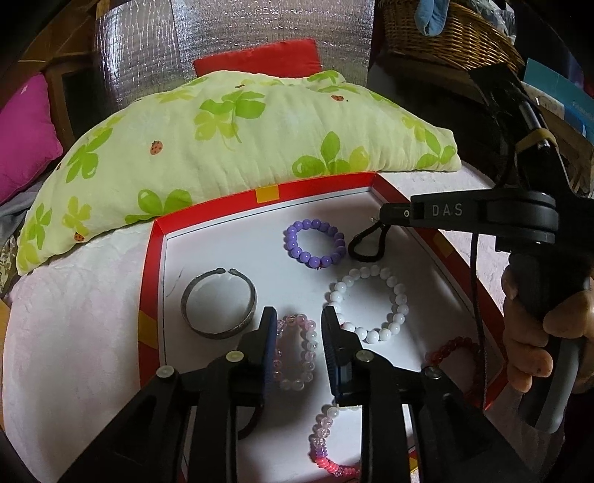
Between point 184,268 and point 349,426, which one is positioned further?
point 184,268

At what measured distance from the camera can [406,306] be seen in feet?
0.54

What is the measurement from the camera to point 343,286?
0.17 metres

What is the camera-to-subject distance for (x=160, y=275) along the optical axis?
0.18m

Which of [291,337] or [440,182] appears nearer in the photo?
[291,337]

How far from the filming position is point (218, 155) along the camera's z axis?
241mm

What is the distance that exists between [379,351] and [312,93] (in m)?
0.33

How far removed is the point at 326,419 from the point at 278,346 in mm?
61

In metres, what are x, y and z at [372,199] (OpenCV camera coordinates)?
(0.093, -0.067, 0.260)

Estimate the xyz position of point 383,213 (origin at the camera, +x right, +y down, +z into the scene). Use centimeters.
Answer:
(7.5, -3.6, 18.4)

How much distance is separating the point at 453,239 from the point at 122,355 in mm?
368

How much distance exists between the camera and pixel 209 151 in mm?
237

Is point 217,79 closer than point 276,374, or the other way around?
point 276,374

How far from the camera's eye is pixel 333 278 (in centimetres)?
18.6

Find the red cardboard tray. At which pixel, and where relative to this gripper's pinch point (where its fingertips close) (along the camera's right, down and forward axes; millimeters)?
(223, 201), offset (-76, -91, 95)

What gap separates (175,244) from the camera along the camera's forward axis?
21.1 cm

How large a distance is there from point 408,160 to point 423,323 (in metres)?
0.27

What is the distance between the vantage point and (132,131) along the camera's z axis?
0.700 ft
